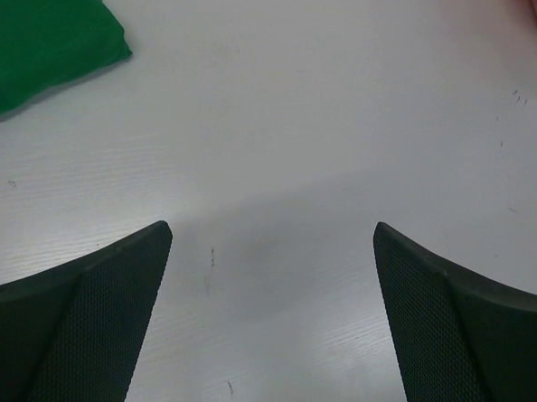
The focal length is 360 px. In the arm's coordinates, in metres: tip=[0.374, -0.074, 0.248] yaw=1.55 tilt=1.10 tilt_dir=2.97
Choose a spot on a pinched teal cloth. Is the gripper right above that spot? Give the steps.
Pinched teal cloth: pixel (58, 33)
Where the gripper would land: (214, 245)
Offset right in the picture ≈ -0.153 m
Offset up in the picture ≈ 0.186 m
Picture right, in the arm's axes = (cos(yaw), sin(yaw)) = (cos(1.55), sin(1.55)) = (0.021, 1.000)
Picture up, in the arm's axes = (-sin(yaw), cos(yaw)) = (-1.000, 0.021)
Move = offset right × picture right + offset up × picture up = -0.153 × (0.021, 1.000) + 0.186 × (-1.000, 0.021) = (-0.189, -0.149) m
Goal = tip + move = (0.374, -0.074) + (-0.189, -0.149) = (0.185, -0.223) m
Length of the move = √((-0.189)² + (-0.149)²) = 0.241 m
Lined up (within 0.02 m)? 0.241 ≥ 0.02, so no
